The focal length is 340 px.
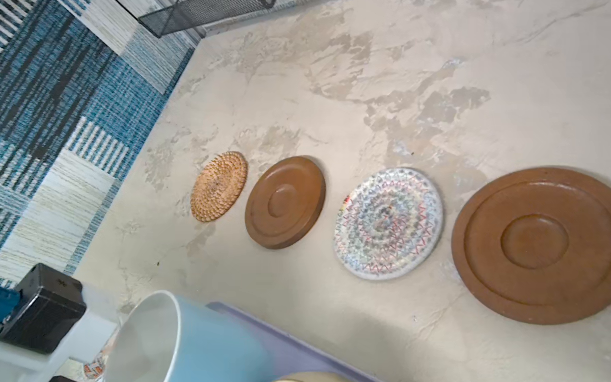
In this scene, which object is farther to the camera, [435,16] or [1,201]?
[1,201]

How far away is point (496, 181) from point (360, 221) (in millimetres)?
119

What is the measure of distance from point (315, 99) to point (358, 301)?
273 millimetres

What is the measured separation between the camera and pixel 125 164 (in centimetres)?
77.3

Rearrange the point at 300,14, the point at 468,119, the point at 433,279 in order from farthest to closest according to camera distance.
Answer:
1. the point at 300,14
2. the point at 468,119
3. the point at 433,279

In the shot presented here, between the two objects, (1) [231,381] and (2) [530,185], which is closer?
(1) [231,381]

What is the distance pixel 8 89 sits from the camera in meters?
0.620

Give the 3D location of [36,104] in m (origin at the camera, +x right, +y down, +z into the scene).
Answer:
(-0.501, -0.146, 0.651)

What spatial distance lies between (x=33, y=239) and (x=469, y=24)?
0.797 metres

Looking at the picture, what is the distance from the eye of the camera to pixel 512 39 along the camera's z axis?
35.4cm

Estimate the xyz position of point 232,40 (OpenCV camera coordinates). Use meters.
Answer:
(-0.146, -0.273, 0.716)

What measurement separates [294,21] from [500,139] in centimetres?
42.1

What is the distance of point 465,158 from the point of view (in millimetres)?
320

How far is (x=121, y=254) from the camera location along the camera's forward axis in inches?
22.60

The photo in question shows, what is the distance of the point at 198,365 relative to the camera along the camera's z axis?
207mm

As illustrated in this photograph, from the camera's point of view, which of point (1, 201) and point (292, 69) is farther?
point (1, 201)

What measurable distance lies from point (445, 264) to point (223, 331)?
18.5 centimetres

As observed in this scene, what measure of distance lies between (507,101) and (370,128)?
0.134 metres

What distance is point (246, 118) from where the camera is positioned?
55.6cm

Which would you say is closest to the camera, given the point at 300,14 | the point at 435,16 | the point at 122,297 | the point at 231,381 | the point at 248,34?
the point at 231,381

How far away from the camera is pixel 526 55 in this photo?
1.105 ft

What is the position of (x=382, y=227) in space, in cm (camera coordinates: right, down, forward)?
(7.2, 3.4, 32.1)

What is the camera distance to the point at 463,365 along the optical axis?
239 millimetres
